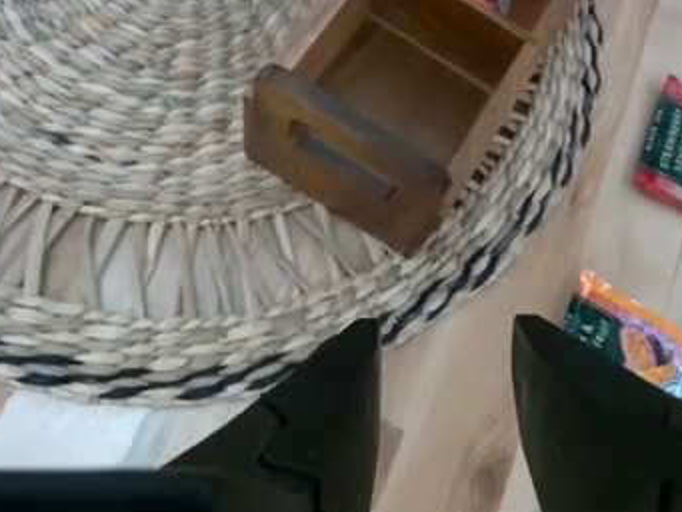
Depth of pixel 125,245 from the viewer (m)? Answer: 0.246
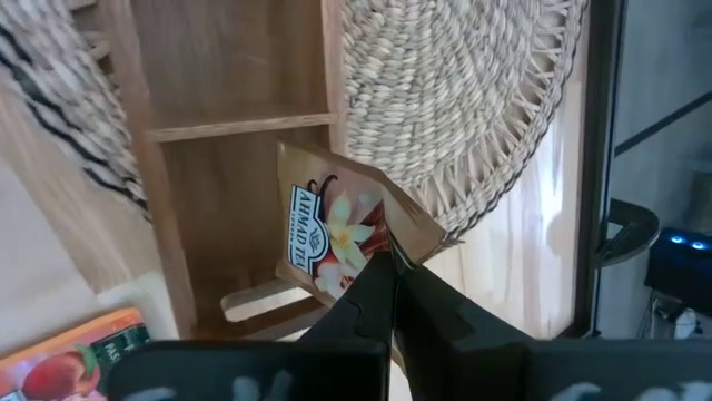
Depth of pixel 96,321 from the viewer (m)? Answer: 0.170
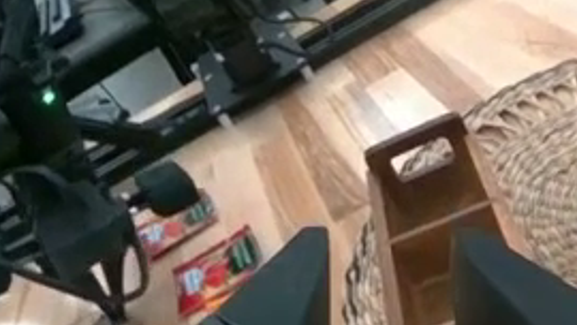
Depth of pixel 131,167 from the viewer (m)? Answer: 0.806
